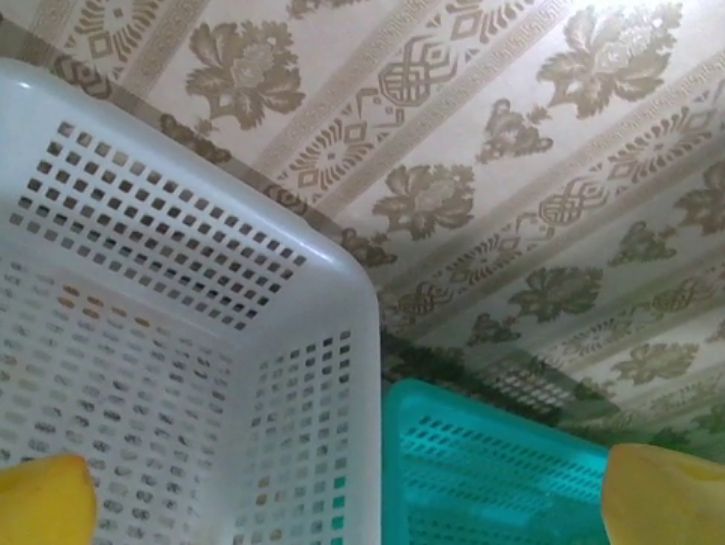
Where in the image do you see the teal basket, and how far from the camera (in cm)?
[497, 476], 48.1 cm

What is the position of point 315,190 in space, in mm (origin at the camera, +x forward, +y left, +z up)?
(383, 31, 54)

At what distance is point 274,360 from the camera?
1.293 ft

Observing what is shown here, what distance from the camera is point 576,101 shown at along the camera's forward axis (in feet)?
1.080

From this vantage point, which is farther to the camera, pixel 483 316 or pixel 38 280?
pixel 483 316

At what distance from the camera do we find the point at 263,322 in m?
0.406

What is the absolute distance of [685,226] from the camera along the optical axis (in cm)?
39.9

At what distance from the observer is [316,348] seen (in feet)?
1.236

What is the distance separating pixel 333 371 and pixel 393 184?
0.407 feet

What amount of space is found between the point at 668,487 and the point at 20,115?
1.039 feet

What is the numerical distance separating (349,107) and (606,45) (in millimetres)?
139

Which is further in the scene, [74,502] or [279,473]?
[279,473]

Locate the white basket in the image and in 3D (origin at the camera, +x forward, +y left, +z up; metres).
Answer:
(226, 356), at (0.404, 0.095, -0.058)

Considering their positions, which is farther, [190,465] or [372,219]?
[372,219]

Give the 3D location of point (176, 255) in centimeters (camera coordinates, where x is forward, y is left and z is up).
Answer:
(36.5, 11.7, 1.1)

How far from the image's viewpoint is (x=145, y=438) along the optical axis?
13.30 inches

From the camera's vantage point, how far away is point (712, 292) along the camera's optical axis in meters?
0.450

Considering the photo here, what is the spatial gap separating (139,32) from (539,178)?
0.817ft

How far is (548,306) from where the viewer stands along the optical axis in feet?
1.534
